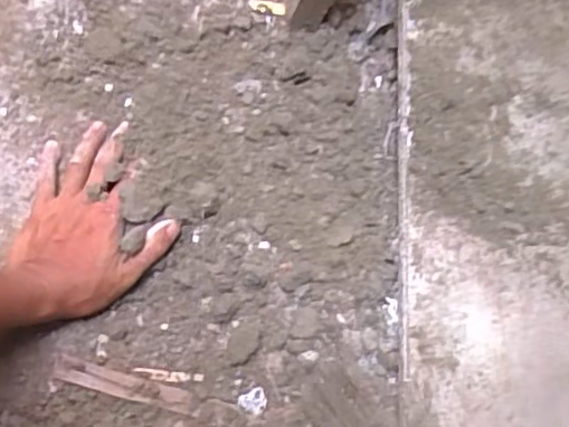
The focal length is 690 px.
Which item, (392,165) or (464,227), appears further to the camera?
(392,165)

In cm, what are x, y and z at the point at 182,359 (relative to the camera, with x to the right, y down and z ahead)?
(-8.6, 12.3, 58.5)

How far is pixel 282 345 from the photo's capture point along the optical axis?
1.940 feet

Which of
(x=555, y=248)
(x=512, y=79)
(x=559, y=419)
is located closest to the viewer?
(x=559, y=419)

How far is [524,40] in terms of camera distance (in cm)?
65.7

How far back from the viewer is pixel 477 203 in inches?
22.92

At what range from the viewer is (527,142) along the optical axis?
0.615 meters

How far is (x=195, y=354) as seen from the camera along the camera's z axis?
585 millimetres

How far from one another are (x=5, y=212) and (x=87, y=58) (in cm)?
17.4

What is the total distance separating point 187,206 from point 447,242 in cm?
23.0

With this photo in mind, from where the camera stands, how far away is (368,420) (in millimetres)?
558

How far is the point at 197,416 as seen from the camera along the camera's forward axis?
57.1cm

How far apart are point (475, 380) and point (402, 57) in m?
0.308

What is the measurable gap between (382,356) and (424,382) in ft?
0.197

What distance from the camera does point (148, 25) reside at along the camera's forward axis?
716 mm

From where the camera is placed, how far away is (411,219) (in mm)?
586

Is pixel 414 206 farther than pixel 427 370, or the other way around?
pixel 414 206

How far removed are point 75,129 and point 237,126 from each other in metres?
0.151

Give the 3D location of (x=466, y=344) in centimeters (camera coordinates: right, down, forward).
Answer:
(14.5, 10.4, 54.3)

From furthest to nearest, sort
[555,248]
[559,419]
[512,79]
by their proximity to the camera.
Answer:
[512,79] → [555,248] → [559,419]

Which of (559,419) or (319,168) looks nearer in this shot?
(559,419)

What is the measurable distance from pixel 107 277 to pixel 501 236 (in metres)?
0.333

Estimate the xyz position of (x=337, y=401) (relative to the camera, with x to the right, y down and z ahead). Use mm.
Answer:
(43, 155, 567)
